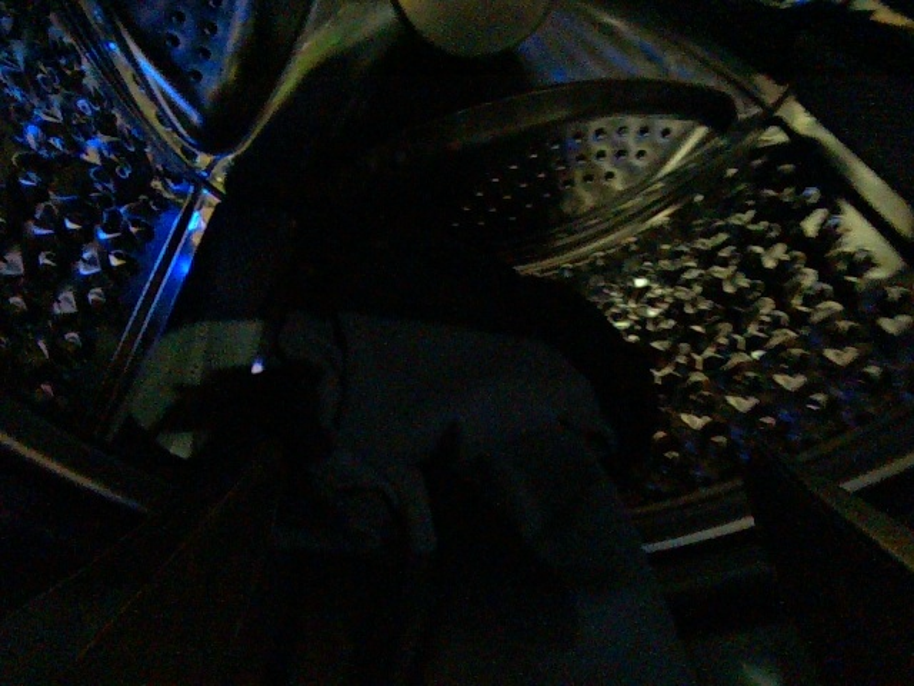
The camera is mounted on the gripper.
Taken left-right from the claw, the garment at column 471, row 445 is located 0.003 metres to the left.
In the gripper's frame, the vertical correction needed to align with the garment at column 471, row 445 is 0.099 metres down.
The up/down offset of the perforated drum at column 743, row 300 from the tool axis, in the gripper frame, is 0.103 metres down.
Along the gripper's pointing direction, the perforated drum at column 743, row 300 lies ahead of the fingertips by 0.287 metres.
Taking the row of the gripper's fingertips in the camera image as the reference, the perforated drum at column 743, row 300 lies above it.
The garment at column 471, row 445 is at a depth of 0.258 metres.
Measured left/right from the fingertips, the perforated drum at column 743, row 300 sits 0.194 metres to the right.
